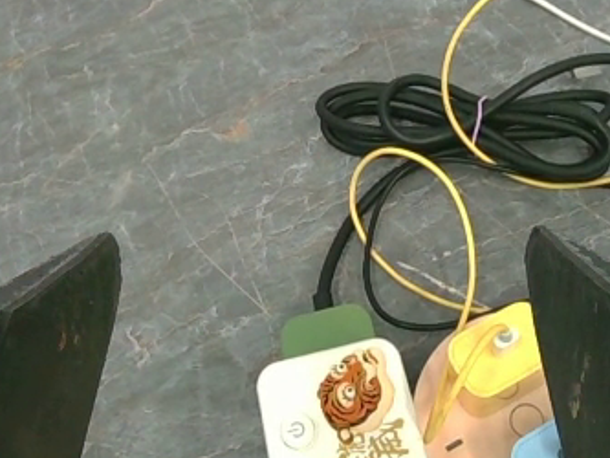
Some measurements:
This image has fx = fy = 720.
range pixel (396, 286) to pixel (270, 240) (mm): 77
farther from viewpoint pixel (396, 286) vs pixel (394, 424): pixel (396, 286)
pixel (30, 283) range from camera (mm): 116
